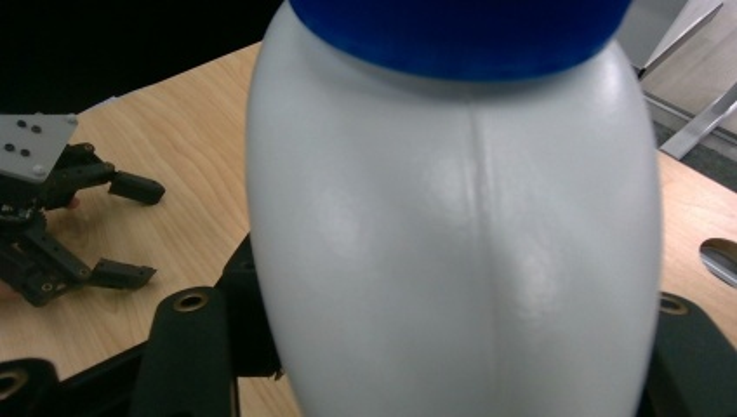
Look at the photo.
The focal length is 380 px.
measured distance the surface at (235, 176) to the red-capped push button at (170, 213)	Not in frame.
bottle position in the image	(452, 235)
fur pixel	Can't see any fur.
